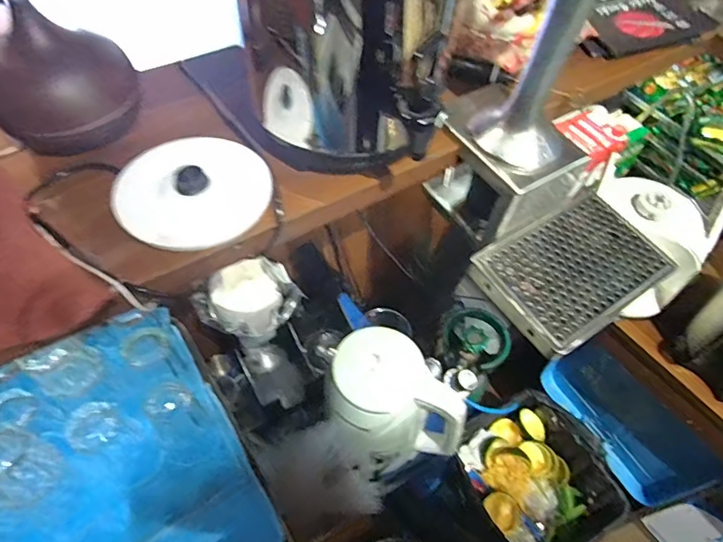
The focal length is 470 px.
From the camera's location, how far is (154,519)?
25.10 inches

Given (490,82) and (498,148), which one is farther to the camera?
(490,82)

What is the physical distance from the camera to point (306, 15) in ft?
1.513

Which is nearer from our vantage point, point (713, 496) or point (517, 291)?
point (517, 291)

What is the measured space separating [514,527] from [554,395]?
0.319 m

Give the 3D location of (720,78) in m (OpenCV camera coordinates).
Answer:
(0.682, -0.366, 0.896)

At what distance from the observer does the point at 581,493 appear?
1.113m

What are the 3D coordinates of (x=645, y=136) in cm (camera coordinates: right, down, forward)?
(56.7, -27.0, 94.3)

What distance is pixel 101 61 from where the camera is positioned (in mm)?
524

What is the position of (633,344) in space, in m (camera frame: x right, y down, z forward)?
(0.482, 0.131, 0.834)

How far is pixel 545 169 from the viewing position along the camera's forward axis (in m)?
0.589

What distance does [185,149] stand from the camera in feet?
1.762

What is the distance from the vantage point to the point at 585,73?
0.849 meters

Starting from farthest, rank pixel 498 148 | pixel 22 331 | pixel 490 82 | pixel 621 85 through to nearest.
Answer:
pixel 621 85 → pixel 490 82 → pixel 498 148 → pixel 22 331

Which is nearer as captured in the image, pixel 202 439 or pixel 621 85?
pixel 202 439

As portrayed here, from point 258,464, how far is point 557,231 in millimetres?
528

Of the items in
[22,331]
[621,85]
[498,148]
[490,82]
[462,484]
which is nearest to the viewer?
[22,331]

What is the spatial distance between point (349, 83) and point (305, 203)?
138 millimetres

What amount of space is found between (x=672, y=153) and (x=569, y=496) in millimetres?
806

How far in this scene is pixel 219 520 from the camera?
2.093ft

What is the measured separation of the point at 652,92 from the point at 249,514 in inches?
40.12

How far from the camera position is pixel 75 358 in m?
0.574

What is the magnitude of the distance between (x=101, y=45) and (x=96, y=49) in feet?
0.033
